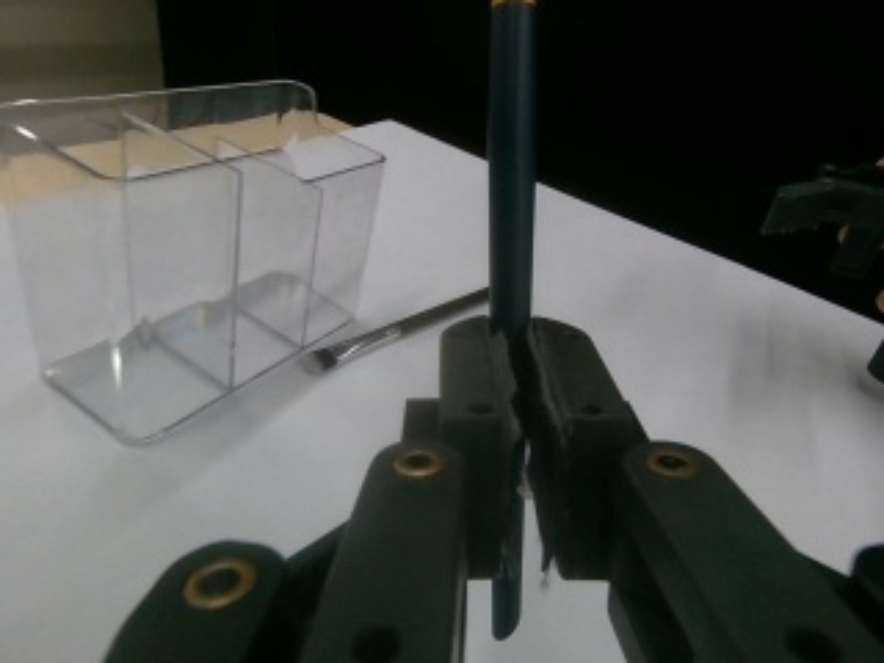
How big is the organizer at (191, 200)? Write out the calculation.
Actual size ≈ 12.9 cm
Opposite edges: (21, 276), (366, 249)
Size in the image = √((366 - 21)² + (276 - 249)²) = 346 px
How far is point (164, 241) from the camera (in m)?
0.177
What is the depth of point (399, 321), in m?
0.302
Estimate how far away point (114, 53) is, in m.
1.380
